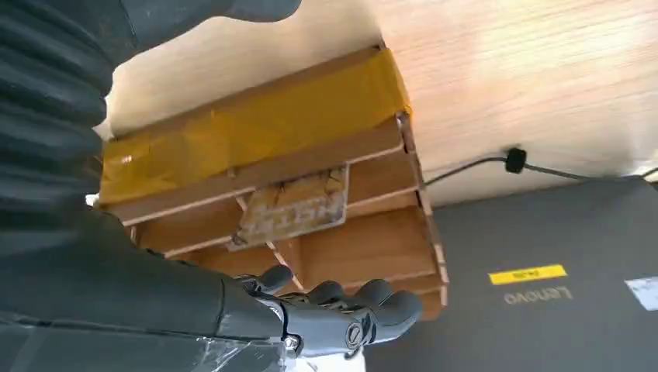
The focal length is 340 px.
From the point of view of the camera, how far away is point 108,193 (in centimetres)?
22.4

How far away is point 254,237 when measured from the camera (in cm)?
14.6

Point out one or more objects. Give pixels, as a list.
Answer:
- card (299, 206)

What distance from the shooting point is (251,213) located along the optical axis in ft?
0.545

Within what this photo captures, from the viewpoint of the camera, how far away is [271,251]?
0.289 metres

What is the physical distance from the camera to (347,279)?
25.0 cm
